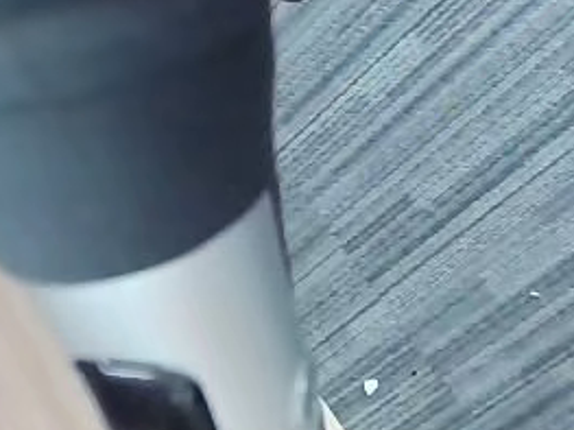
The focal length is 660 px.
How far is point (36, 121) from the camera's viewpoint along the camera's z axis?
47 mm

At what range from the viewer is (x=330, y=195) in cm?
67.5

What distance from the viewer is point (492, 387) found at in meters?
0.63

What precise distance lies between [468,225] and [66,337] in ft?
1.93

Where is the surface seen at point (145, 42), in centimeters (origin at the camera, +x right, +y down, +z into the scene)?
(-1.0, -1.2, 4.5)

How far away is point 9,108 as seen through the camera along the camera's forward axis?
46 millimetres

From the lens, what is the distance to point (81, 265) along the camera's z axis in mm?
56

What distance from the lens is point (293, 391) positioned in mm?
79

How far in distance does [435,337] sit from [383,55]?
0.28 metres

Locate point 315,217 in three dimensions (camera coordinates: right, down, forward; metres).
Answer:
(0.028, 0.000, 0.686)

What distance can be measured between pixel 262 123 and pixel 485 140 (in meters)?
0.57

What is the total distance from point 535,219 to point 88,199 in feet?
1.94

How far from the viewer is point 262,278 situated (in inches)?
2.64

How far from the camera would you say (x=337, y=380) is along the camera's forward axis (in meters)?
0.70

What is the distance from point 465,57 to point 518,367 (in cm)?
28.8

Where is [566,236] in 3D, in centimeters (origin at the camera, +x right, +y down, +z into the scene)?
(24.6, 1.8, 58.5)

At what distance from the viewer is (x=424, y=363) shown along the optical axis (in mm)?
658
